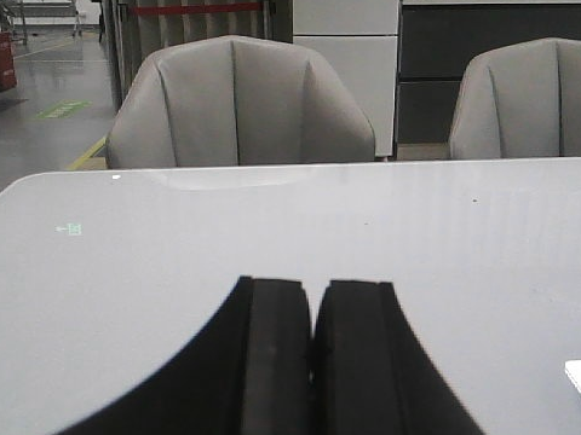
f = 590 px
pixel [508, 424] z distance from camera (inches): 14.8
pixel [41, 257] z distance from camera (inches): 24.4
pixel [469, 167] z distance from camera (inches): 34.7
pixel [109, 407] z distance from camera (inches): 3.0
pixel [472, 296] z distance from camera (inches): 20.7
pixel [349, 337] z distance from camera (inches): 3.7
